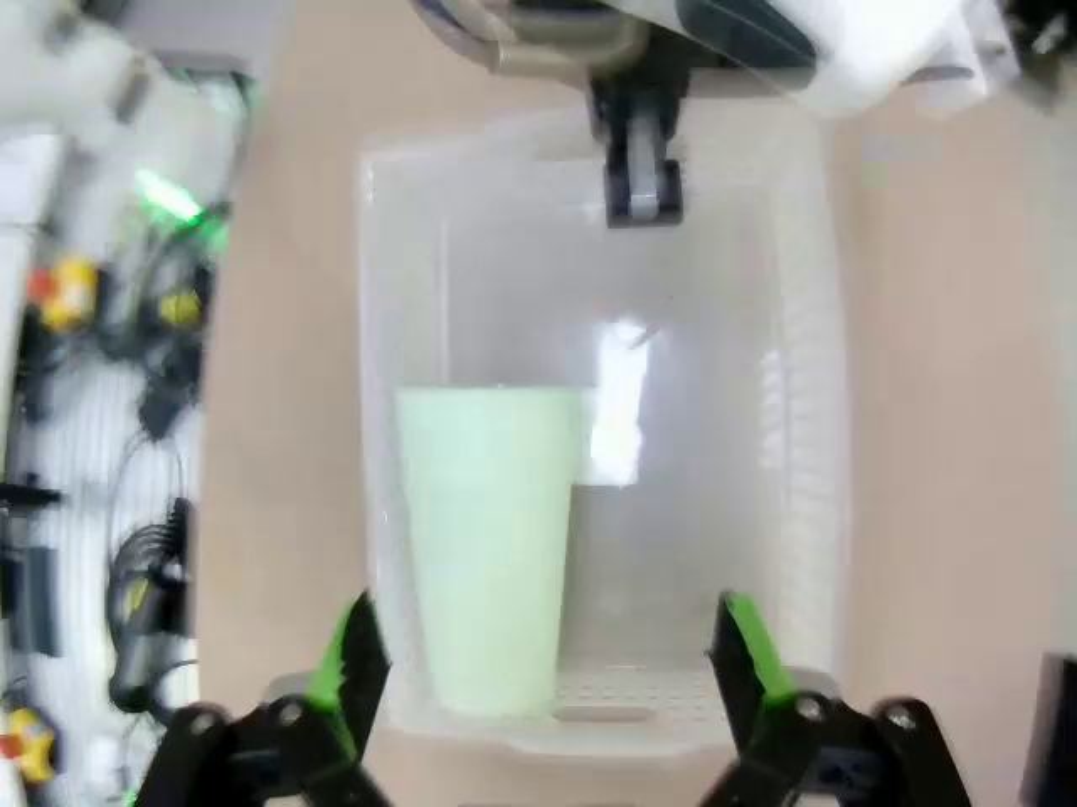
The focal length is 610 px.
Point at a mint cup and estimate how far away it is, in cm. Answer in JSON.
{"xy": [488, 454], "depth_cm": 24.4}
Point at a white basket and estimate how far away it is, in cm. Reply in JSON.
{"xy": [734, 293], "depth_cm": 33.5}
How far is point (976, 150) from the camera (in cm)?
30.4
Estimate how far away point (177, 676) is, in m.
0.548
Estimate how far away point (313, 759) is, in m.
0.085
